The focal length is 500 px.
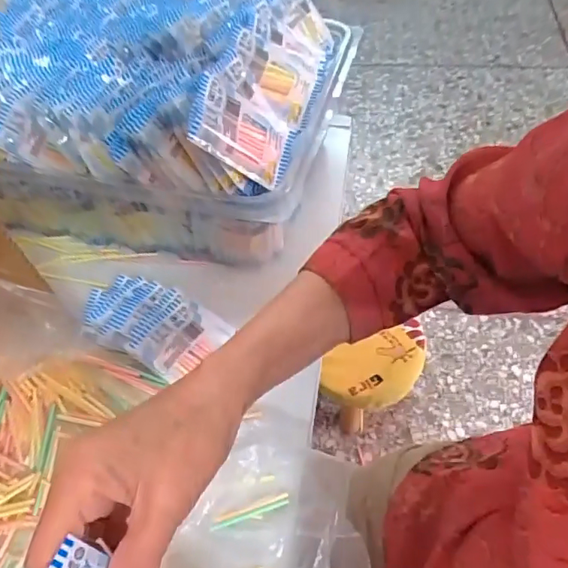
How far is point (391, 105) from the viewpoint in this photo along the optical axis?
2.214 meters

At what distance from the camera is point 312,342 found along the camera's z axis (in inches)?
12.33

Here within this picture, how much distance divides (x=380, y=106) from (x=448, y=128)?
36.6 centimetres

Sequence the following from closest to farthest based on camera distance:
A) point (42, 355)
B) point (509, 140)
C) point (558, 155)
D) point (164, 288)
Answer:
point (558, 155), point (42, 355), point (164, 288), point (509, 140)

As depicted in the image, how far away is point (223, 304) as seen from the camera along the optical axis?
57.6cm

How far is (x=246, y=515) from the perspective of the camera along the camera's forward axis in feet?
1.263

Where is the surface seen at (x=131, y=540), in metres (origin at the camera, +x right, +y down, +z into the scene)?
(-0.069, 0.115, 0.224)

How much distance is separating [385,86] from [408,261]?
2.267 m

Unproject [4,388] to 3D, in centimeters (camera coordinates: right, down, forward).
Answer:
(-25.1, 9.4, 44.7)

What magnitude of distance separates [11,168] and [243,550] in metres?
0.405

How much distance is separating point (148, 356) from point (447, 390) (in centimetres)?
90.7

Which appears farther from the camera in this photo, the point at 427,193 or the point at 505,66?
the point at 505,66

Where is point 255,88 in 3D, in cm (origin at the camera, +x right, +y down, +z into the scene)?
(-2.7, -18.5, 47.2)

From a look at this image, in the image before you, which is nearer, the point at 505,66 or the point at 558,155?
the point at 558,155

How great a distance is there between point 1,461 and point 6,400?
0.175ft

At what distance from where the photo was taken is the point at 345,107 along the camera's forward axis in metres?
2.056

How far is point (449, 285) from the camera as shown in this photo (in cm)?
34.4

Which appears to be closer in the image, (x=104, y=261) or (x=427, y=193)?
(x=427, y=193)

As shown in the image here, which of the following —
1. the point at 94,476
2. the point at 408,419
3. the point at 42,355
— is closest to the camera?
the point at 94,476

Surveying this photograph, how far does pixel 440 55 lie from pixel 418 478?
2.577 m

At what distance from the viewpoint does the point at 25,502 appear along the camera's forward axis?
0.395 metres

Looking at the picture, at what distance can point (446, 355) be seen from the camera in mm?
1213

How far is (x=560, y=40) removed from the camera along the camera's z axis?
2404mm
